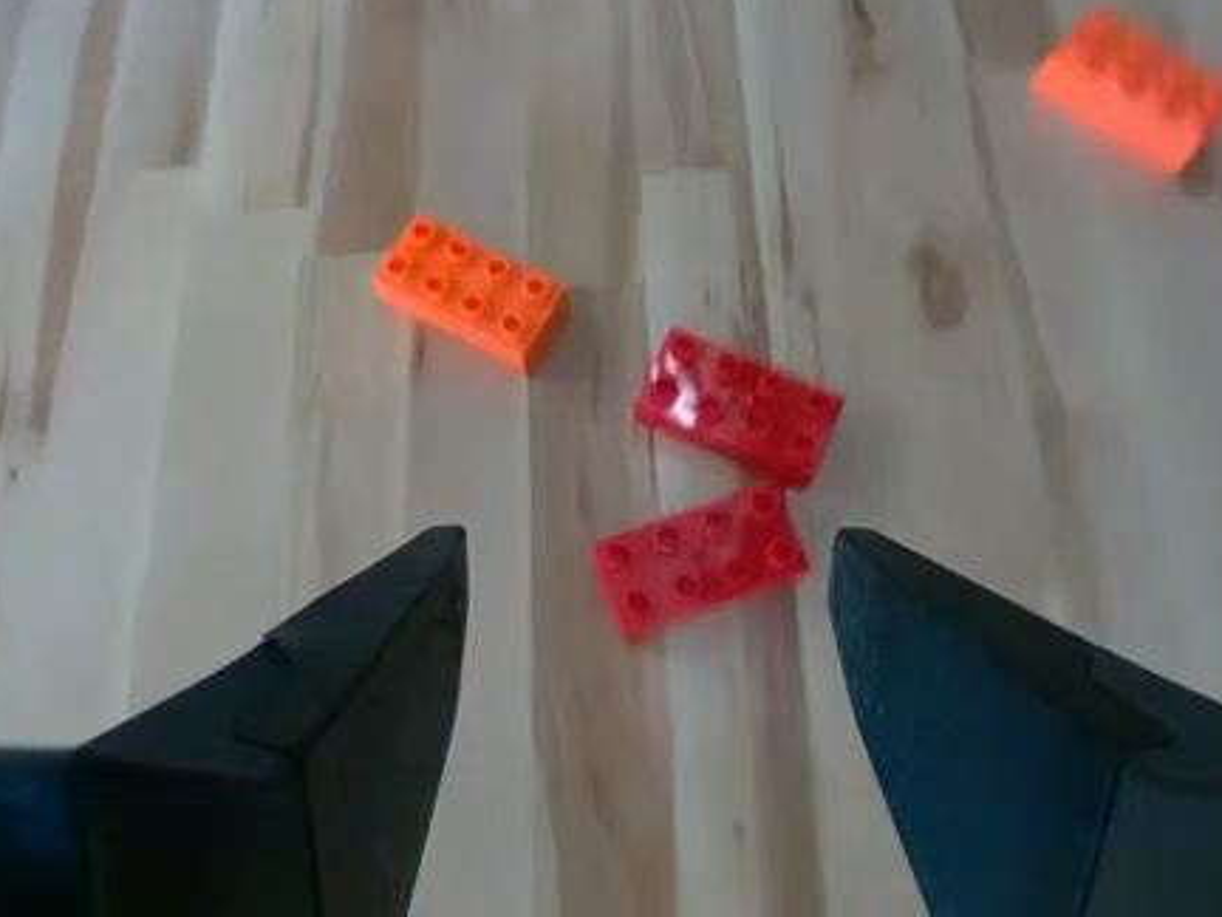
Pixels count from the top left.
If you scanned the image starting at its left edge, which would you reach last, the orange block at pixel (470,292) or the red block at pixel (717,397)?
the red block

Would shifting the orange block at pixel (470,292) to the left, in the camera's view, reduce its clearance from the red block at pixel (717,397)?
no

